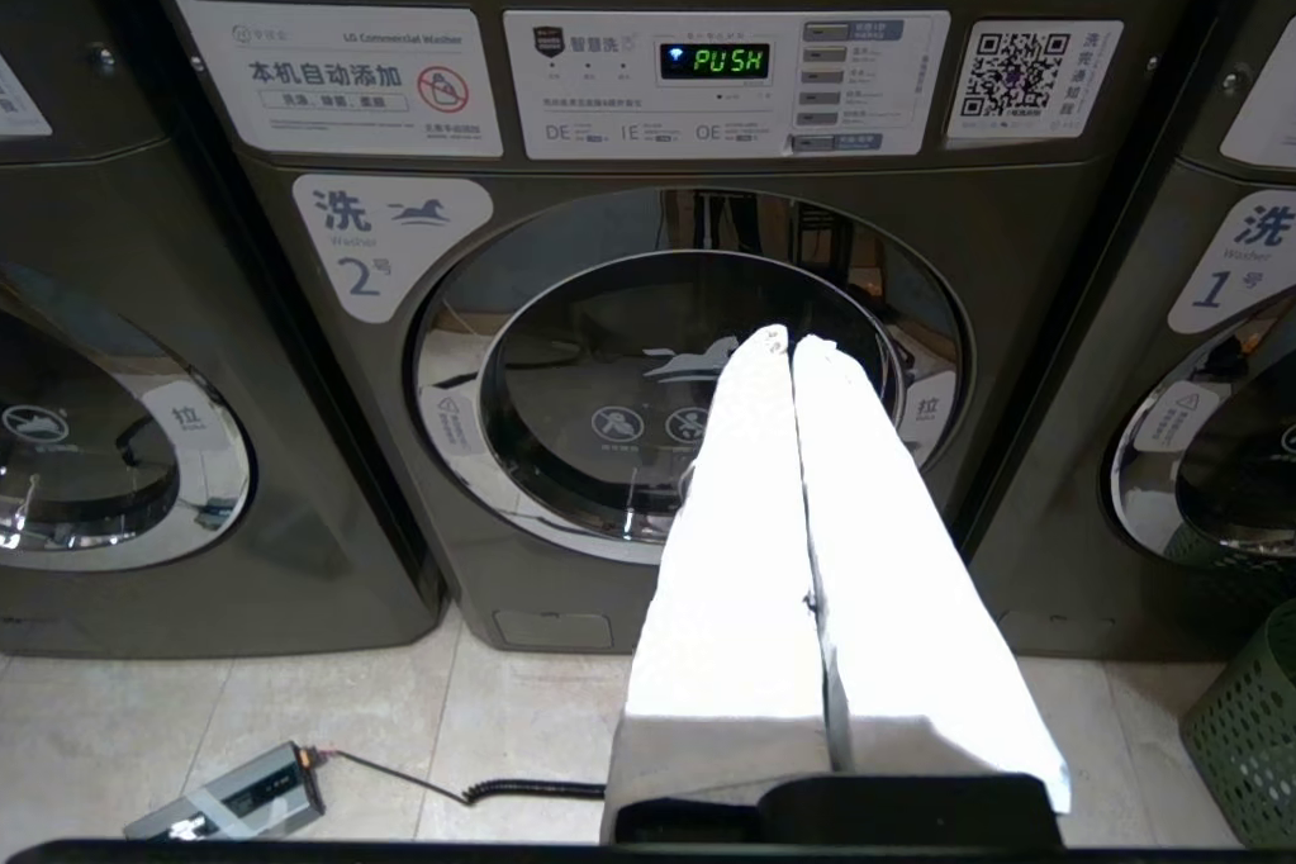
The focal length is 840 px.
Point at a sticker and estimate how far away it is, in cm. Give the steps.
Location: (340, 79)
Edge pixels: (208, 73), (488, 86)
Apparent size = √((488 - 208)² + (86 - 73)²) = 280 px
Real size ≈ 18.2 cm
Distance = focal length × real size / apparent size = 840 × 18.2 / 280 = 54.6 cm
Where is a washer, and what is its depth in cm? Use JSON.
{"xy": [715, 333], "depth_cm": 75.9}
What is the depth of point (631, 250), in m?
0.67
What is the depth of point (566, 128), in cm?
57.0
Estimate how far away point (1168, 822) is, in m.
1.12
